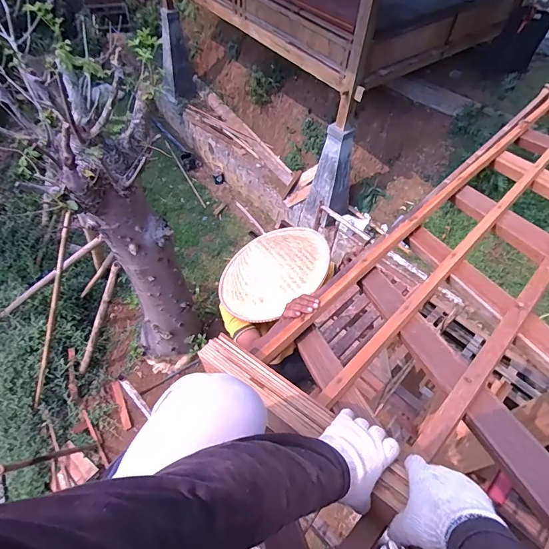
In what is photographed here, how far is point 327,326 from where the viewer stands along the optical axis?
2.411 meters

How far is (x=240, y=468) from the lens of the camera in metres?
0.348

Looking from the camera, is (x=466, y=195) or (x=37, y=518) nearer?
(x=37, y=518)

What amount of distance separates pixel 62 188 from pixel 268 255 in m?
1.751

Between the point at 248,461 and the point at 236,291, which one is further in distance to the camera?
the point at 236,291

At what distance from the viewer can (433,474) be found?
0.480 metres

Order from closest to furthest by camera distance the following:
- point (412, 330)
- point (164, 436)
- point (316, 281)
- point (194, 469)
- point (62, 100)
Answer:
point (194, 469)
point (164, 436)
point (412, 330)
point (316, 281)
point (62, 100)

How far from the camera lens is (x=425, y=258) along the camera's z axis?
109.3 cm

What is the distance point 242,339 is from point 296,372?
2.055ft

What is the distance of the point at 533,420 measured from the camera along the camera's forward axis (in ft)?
5.709

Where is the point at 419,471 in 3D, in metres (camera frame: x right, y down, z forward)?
(0.192, 0.261, 0.496)

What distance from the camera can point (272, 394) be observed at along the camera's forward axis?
70.0 cm

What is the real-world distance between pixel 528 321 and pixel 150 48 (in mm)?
2617

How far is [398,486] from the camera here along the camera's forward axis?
519mm

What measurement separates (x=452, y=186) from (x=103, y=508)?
1368 millimetres

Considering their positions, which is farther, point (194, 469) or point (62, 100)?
point (62, 100)

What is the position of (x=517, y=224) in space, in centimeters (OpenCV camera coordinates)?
(72.3, -14.8, 111.6)

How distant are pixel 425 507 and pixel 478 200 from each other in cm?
110.1

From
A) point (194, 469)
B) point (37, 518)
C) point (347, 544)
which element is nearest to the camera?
point (37, 518)

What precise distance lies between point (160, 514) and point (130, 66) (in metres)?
2.822

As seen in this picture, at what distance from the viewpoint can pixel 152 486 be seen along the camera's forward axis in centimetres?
28.9

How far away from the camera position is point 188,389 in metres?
0.460

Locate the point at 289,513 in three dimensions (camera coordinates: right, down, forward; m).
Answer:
(0.015, 0.246, 0.386)
